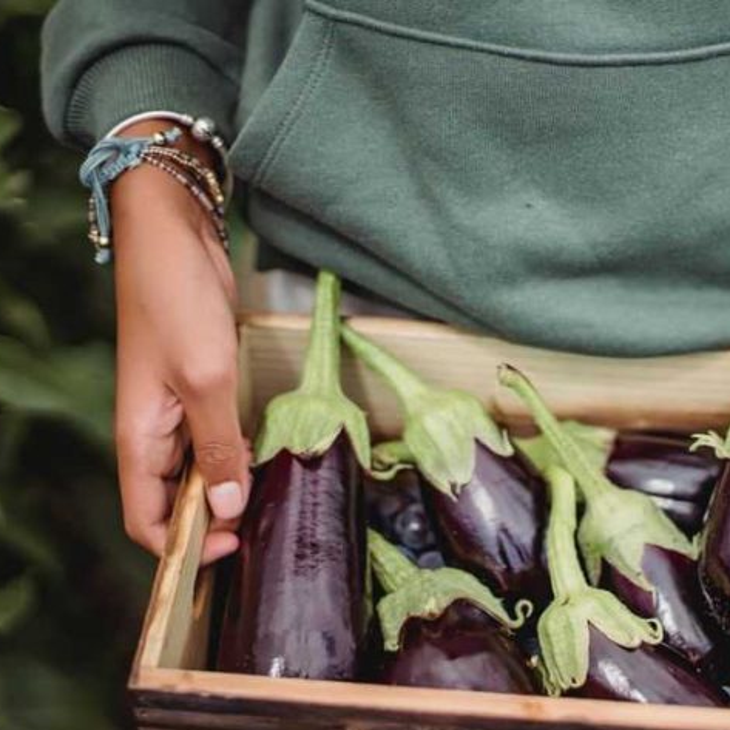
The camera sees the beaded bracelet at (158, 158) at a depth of 41.4 in.
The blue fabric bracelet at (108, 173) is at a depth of 41.3 in.
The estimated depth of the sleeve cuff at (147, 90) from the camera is 42.1 in.
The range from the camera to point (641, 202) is 40.8 in.
